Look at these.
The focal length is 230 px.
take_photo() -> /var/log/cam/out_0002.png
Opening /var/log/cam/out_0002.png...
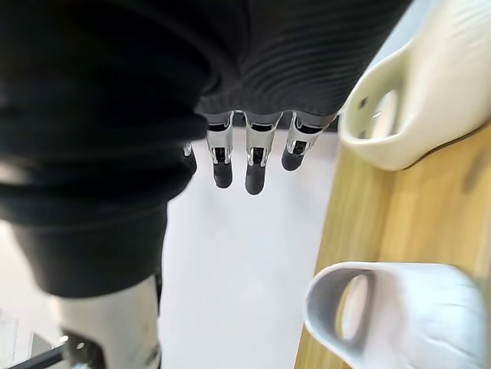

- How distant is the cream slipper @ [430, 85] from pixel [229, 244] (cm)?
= 38.9
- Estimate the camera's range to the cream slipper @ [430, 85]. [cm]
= 14.3
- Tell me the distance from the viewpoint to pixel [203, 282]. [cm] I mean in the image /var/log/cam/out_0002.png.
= 48.6
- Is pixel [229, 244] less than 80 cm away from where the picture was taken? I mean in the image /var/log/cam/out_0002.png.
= yes
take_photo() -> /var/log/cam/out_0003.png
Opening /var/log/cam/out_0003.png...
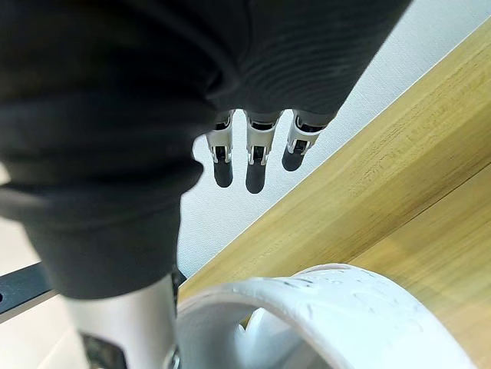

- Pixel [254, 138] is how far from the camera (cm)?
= 13.8
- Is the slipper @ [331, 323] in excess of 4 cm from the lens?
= yes
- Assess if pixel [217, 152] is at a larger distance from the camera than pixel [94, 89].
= yes
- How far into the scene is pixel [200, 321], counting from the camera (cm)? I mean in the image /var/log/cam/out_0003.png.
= 10.7
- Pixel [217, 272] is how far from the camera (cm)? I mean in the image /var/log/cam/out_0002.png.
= 47.3
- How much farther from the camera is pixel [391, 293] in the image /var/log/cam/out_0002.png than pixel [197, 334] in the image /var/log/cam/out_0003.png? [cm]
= 5.1
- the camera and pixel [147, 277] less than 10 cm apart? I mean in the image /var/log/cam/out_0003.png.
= yes
